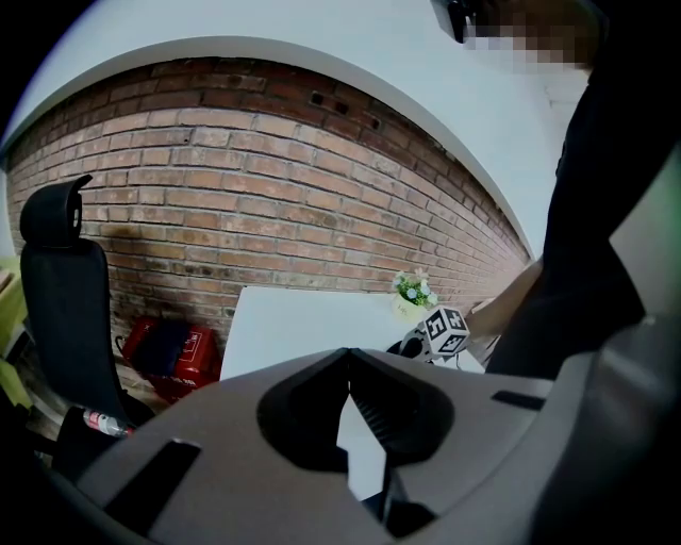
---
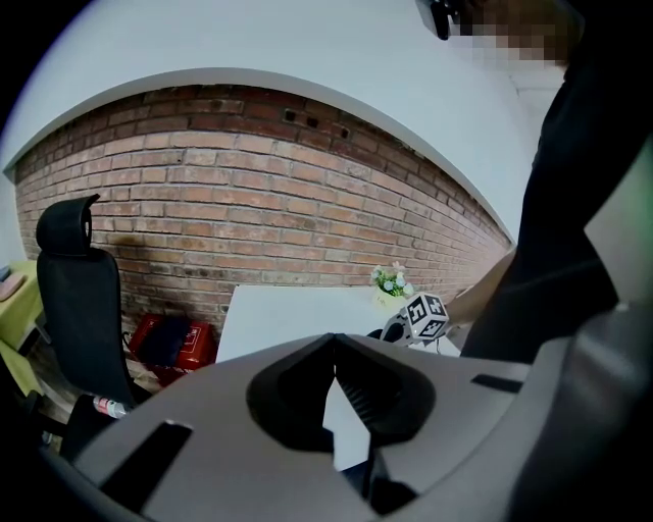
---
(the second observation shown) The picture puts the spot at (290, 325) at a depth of 46.0 centimeters.
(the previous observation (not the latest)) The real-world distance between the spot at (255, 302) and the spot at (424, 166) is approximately 79.2 centimeters.
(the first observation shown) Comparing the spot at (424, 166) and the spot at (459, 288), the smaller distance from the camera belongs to the spot at (424, 166).
